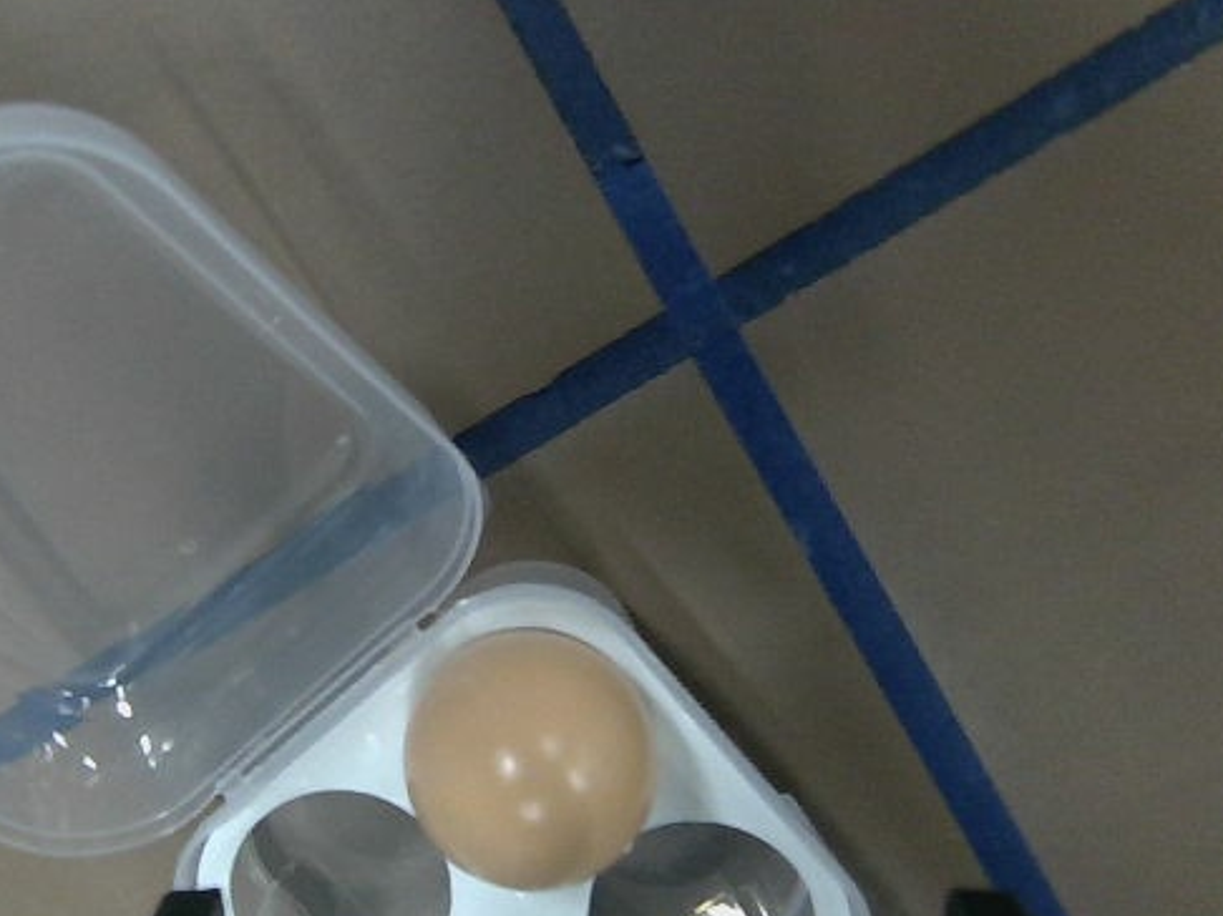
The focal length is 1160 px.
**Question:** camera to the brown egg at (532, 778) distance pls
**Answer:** It's 18.0 centimetres away.

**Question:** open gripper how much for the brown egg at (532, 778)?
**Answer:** Just about 4.0 centimetres.

